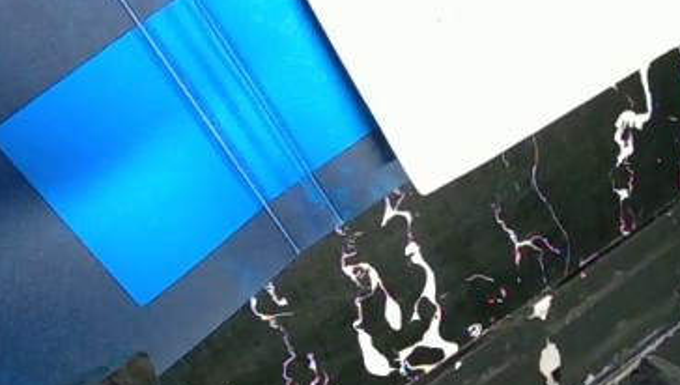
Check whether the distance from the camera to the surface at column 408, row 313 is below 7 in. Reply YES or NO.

NO

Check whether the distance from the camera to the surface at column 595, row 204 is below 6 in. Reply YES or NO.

NO

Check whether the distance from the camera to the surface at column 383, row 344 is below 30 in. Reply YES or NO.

YES

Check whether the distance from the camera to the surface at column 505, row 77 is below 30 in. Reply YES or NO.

YES

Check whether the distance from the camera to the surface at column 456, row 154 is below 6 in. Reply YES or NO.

NO

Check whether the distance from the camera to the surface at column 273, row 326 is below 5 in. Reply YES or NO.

NO

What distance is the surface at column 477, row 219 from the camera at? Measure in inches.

12.5 in

